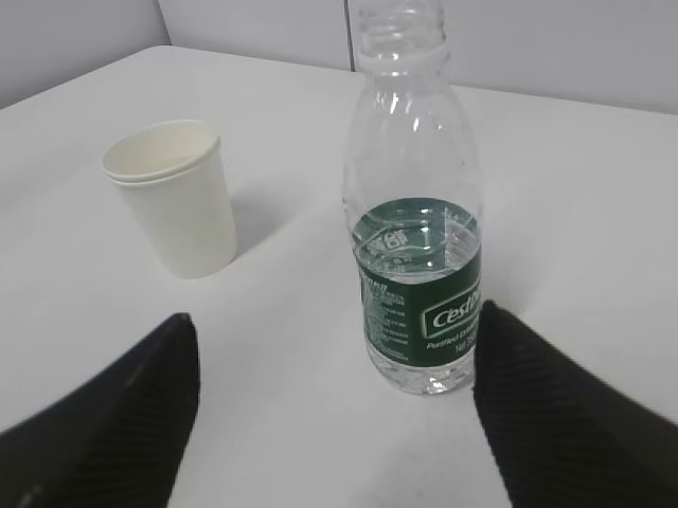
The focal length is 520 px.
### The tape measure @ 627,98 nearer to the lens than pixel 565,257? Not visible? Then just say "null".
null

